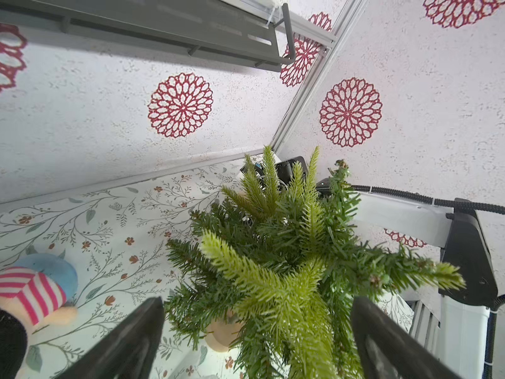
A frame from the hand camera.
What's the lateral misalignment of the plush toy relative to the jaws?
1) right by 31.0 centimetres
2) left by 31.0 centimetres
2

The plush toy — how far ahead of the fingertips along the approach axis?
1) 7.2 centimetres
2) 12.0 centimetres
2

